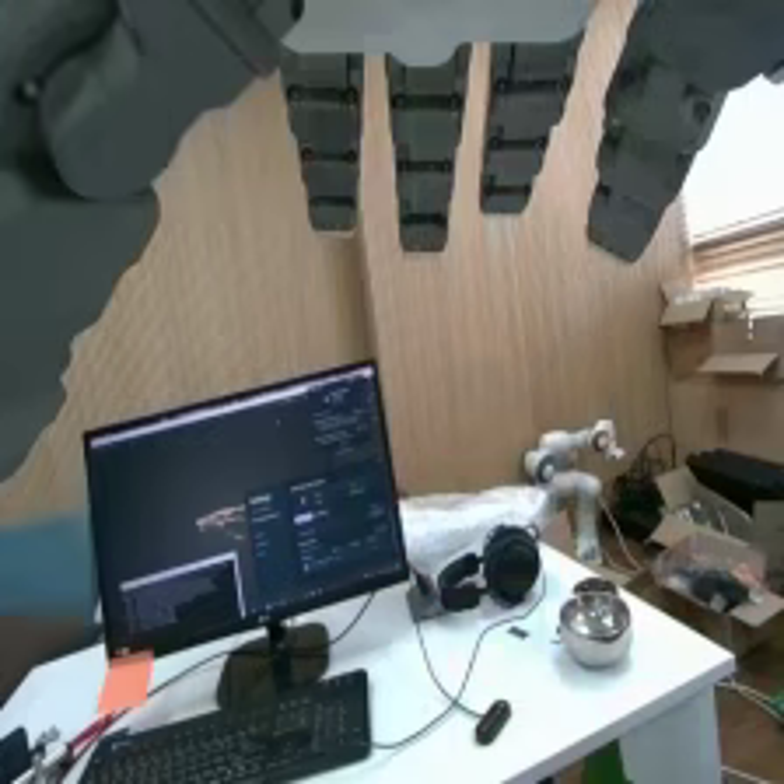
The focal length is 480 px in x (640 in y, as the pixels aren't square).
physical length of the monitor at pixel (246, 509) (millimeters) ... 531
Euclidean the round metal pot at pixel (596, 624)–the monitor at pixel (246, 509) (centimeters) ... 61.1
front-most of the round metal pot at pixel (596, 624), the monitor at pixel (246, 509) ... round metal pot
